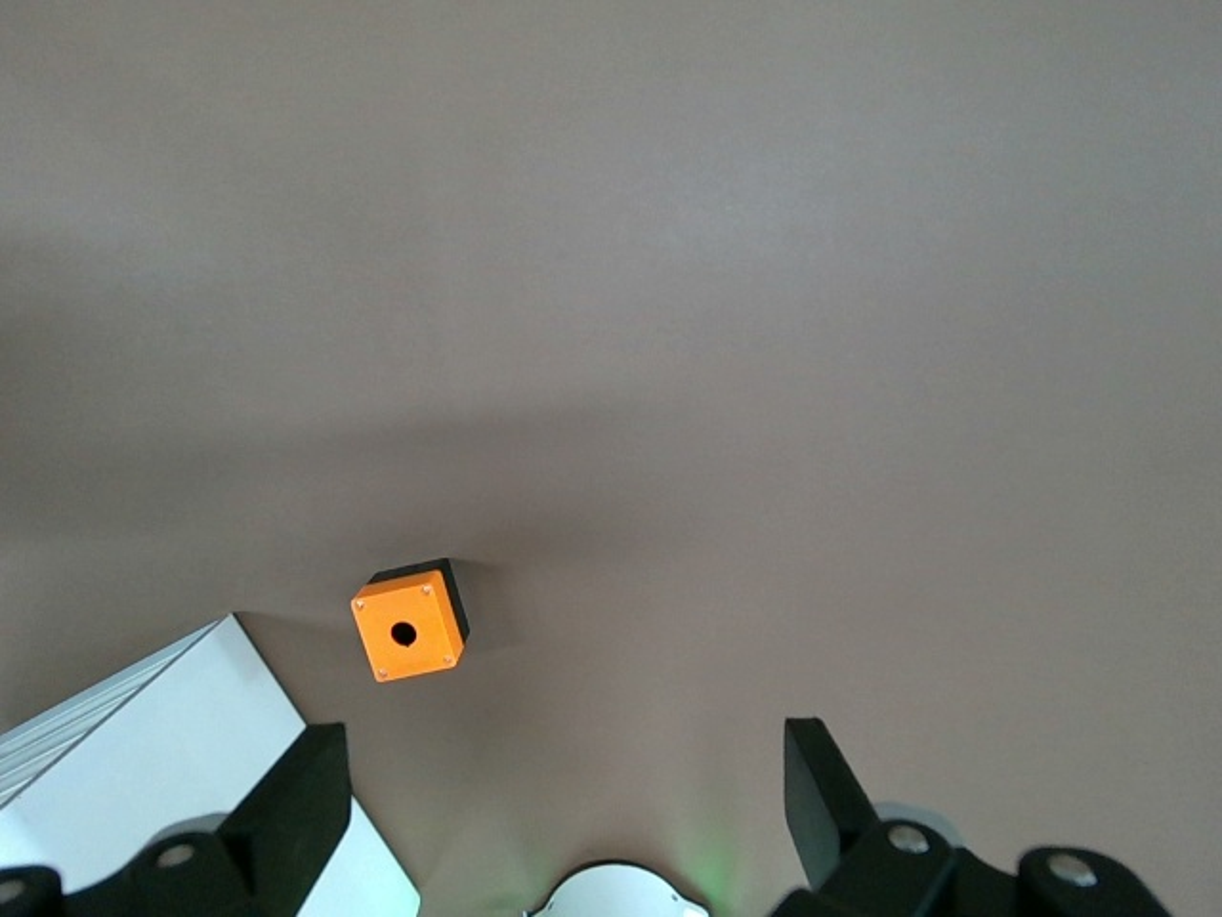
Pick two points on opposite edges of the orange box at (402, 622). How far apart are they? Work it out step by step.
True size ≈ 8.3 cm
Edge pixels: (362, 633), (460, 608)
Size in pixels = √((460 - 362)² + (633 - 608)²) = 101 px
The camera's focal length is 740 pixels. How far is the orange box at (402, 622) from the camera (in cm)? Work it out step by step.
Depth = focal length × true size / size in pixels = 740 × 8.3 / 101 = 60.8 cm
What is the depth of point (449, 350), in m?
0.626
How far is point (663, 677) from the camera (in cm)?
69.3
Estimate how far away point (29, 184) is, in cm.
60.0
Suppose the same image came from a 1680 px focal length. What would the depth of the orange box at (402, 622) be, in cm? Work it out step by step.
Depth = focal length × true size / size in pixels = 1680 × 8.3 / 101 = 138.1 cm
